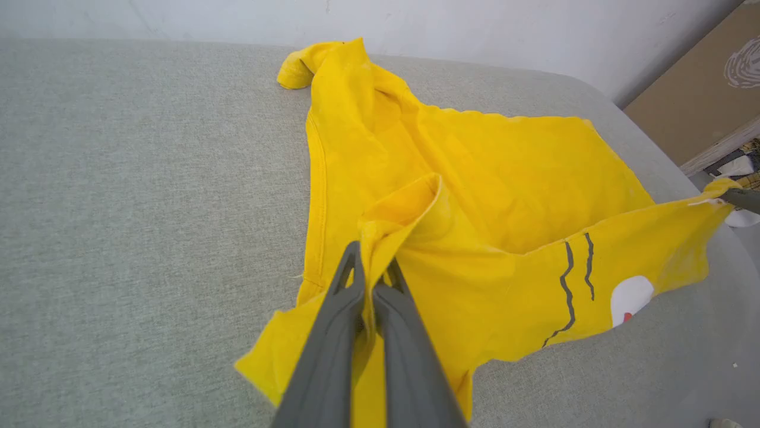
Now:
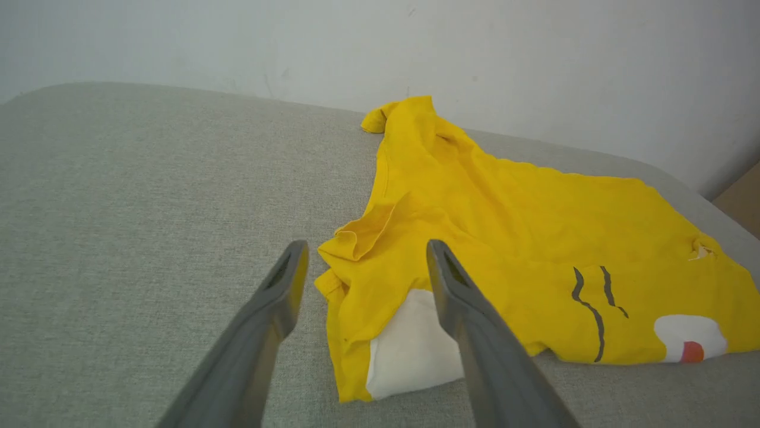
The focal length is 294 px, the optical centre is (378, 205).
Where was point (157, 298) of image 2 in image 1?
[73, 415]
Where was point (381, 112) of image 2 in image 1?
[302, 63]
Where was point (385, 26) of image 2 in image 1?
out of view
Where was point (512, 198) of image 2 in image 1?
[464, 172]
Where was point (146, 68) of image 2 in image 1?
out of view
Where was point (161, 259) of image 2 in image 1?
[58, 361]
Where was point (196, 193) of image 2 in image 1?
[74, 245]
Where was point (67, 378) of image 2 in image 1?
out of view
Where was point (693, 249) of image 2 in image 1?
[620, 189]
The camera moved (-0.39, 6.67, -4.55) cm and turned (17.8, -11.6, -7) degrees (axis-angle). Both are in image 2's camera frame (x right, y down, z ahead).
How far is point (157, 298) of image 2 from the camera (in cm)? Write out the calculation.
Match in image 1: (73, 415)
Lens distortion: too large to triangulate
Estimated depth ≈ 16.5 cm
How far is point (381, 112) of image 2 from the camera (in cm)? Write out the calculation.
Match in image 1: (302, 63)
Lens distortion: small
Without the rotation = (302, 63) rotated by (-17.8, 11.6, 7) degrees = (378, 162)
Parallax in y = 162 − 112 = 50 px
Pixels from centre = 162 − 205 = -43 px
Depth = (focal length × move down − pixels from centre × move ahead) / parallax = (294 × 6.67 − (-43) × (-4.55)) / 50 = (1960.98 − 195.65) / 50 = 1765.33 / 50 = 35.3 cm
